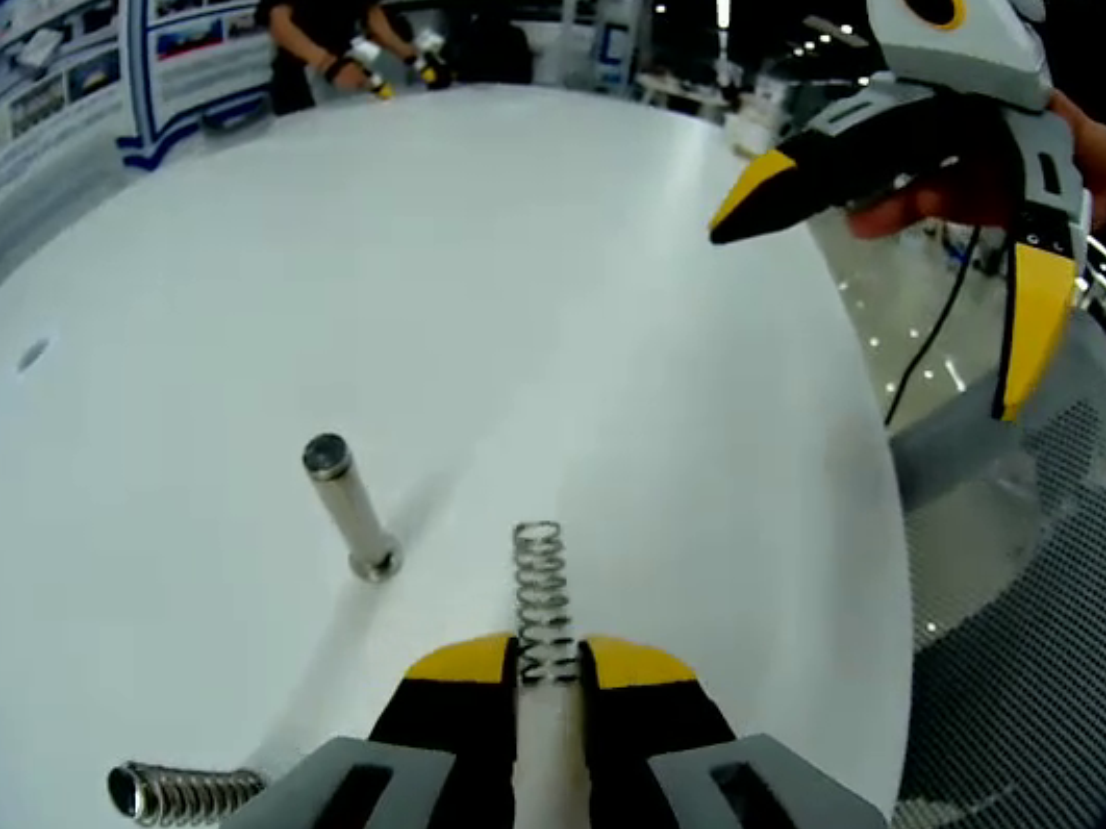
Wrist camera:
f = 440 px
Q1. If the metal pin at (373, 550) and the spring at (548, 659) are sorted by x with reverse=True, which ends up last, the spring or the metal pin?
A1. The metal pin.

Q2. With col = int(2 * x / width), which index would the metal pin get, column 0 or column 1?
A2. Column 0.

